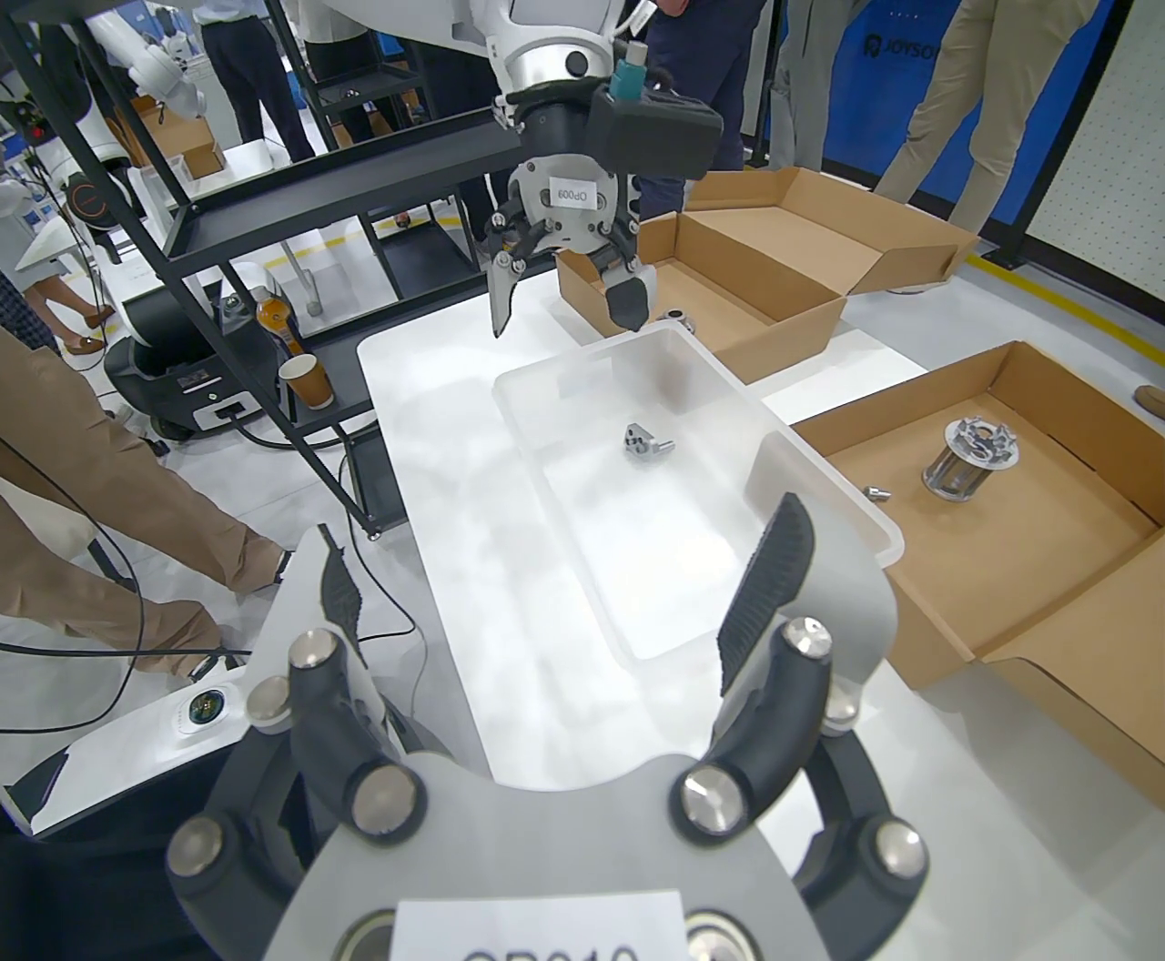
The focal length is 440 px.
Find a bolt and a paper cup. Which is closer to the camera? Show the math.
Bolt: at (806, 635), depth ≈ 7.4 cm
Paper cup: at (305, 375), depth ≈ 86.4 cm
Compare the depths: 7.4 < 86.4
Closer: bolt
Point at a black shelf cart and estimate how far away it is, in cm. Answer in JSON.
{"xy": [398, 171], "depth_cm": 71.8}
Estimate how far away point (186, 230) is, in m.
0.711
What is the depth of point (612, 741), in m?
0.300
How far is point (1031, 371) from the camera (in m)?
0.413
